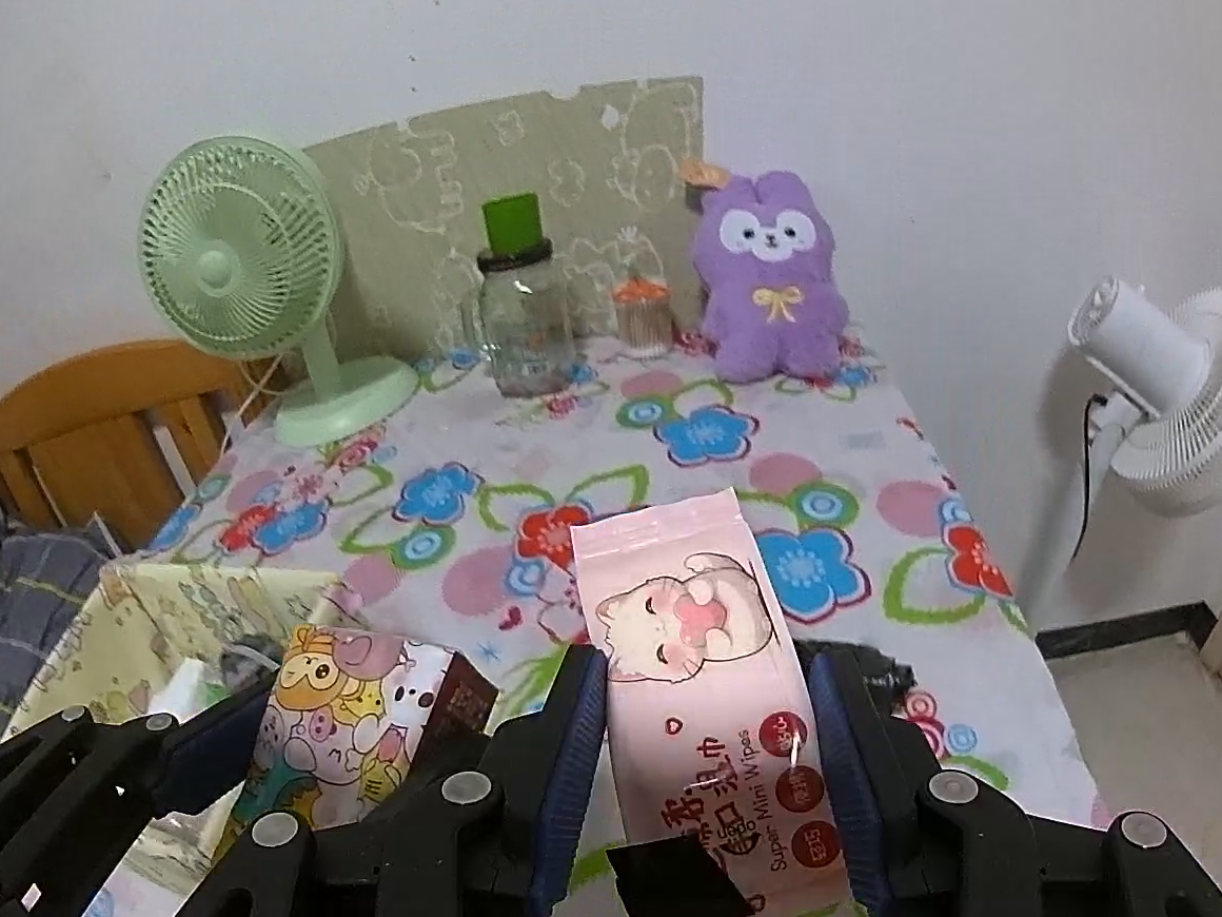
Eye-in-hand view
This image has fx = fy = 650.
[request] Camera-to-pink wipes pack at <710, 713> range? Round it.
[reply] The camera sees the pink wipes pack at <710, 713> at a depth of 0.11 m.
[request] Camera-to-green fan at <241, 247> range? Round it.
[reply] The camera sees the green fan at <241, 247> at a depth of 0.40 m.
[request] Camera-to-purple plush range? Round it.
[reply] The camera sees the purple plush at a depth of 0.56 m.
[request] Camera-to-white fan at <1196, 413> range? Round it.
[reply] The camera sees the white fan at <1196, 413> at a depth of 0.54 m.
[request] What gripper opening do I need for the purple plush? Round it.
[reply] From the image, the width of the purple plush is estimated at 0.12 m.
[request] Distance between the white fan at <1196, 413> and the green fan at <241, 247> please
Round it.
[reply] In the real scene, the white fan at <1196, 413> and the green fan at <241, 247> are separated by 0.92 m, point to point.
